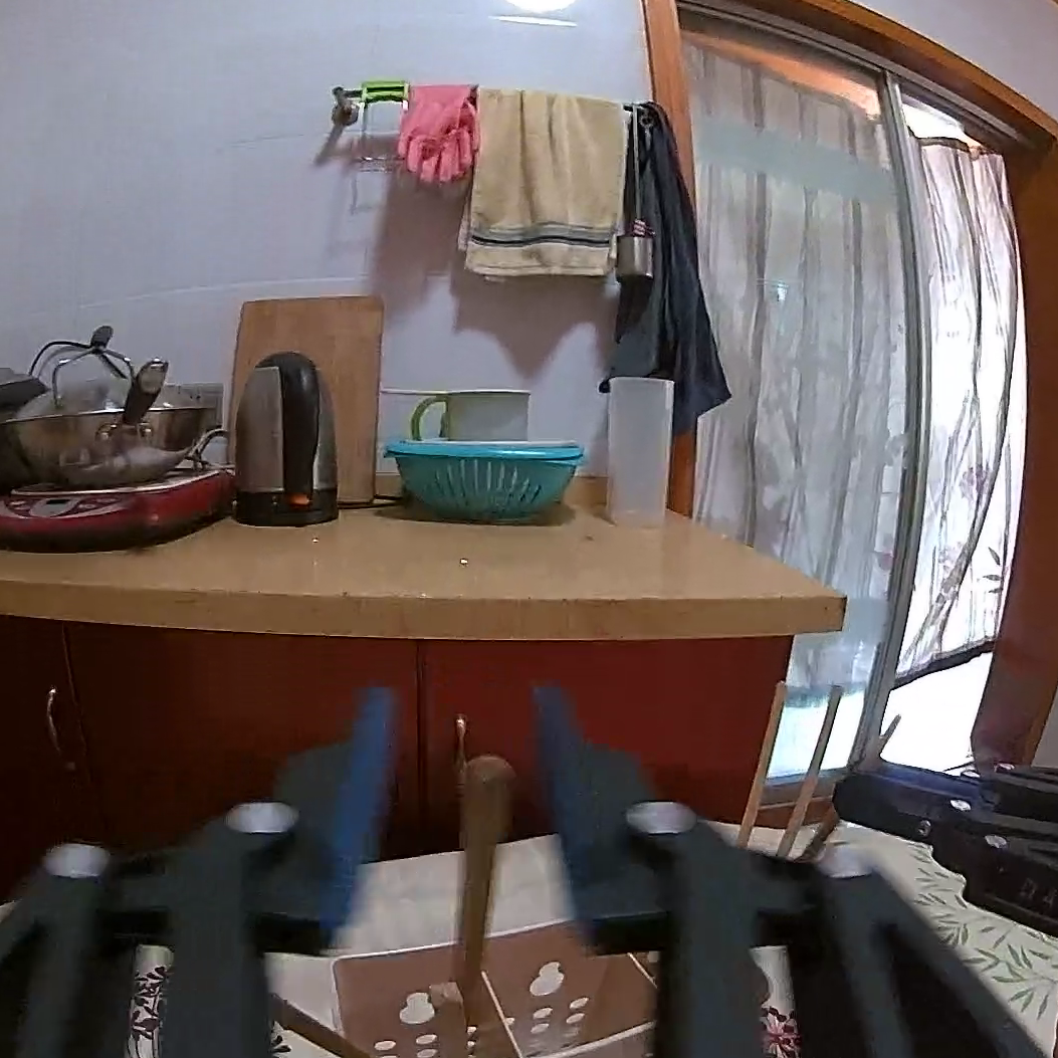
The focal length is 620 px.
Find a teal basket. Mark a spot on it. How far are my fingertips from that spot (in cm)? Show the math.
Where the fingertips would meet: at (462, 709), depth: about 13.1 cm
Teal basket: at (466, 482), depth: about 80.5 cm
Forward = object depth - fingertip depth = 80.5 - 13.1 = 67.4 cm
Right of the fingertips: about 0.4 cm
Down from the fingertips: about -12.0 cm
Straight-line distance = sqrt(forward^2 + right^2 + down^2) = sqrt(67.4^2 + 0.4^2 + (-12.0)^2) = 68.5 cm
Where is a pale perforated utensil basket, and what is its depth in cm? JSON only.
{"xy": [578, 1013], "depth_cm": 22.5}
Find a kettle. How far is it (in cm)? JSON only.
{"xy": [282, 409], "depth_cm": 75.1}
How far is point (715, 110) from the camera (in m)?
1.139
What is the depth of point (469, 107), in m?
0.832
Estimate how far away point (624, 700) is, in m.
0.547
